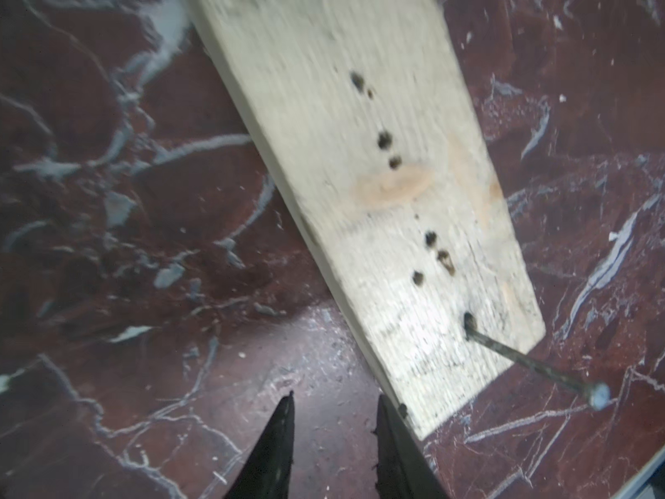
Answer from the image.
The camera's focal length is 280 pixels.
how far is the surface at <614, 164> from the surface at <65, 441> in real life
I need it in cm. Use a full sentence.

The segment joining the surface at <65, 441> and the surface at <614, 164> has a length of 34.2 cm.

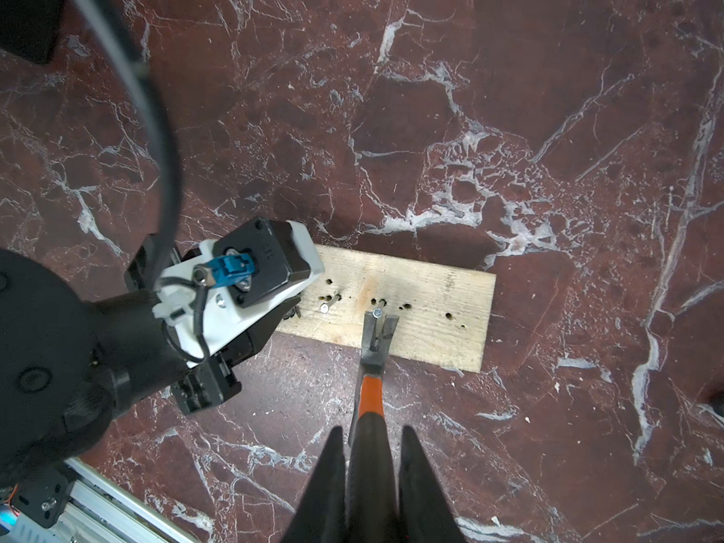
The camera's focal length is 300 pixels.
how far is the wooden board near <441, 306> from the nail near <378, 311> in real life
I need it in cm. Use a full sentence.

The segment joining the nail near <378, 311> and the wooden board near <441, 306> has a length of 5.7 cm.

